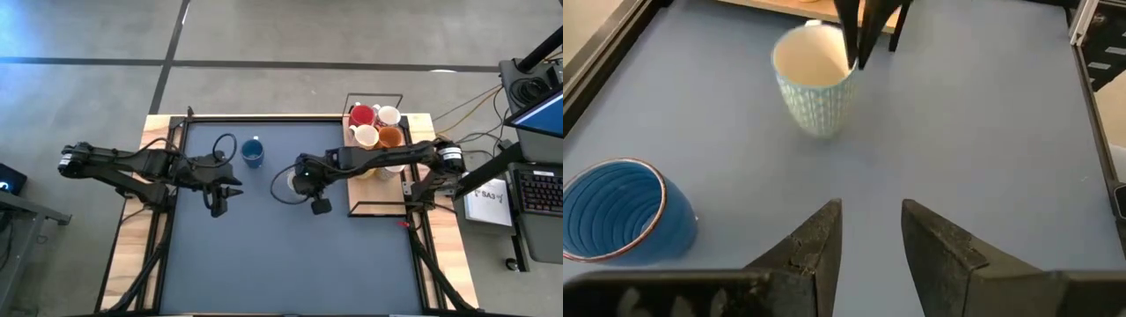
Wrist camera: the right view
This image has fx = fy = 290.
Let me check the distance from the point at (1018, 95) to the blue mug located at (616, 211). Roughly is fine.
0.55 m
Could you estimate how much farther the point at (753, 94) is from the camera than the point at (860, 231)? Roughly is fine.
It's 0.08 m deeper.
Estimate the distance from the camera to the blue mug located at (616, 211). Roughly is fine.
Maybe 0.27 m.
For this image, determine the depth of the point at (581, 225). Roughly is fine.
Maybe 0.24 m.
